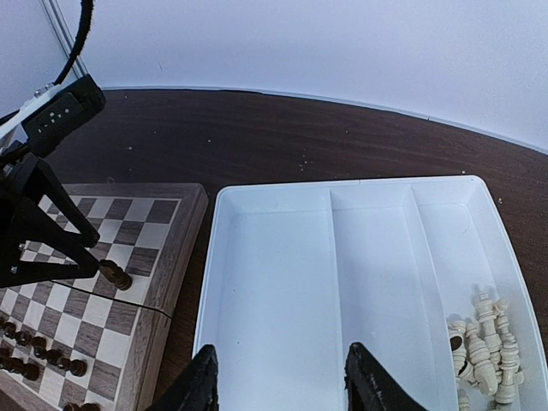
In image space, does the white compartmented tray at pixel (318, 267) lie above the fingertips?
Yes.
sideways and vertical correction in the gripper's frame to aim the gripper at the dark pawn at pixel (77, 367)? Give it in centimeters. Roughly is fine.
The sideways and vertical offset from the gripper's axis to the dark pawn at pixel (77, 367) is 17 cm to the left and 11 cm down.
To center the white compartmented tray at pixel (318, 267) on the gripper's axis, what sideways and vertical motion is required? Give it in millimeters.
To line the gripper up with the white compartmented tray at pixel (318, 267) in its own frame, it should move 34 mm to the right and 68 mm down.
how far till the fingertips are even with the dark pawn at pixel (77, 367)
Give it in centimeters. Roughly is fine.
4 cm ahead.
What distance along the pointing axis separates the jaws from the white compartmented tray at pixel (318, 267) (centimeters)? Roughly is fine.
The white compartmented tray at pixel (318, 267) is 15 cm ahead.
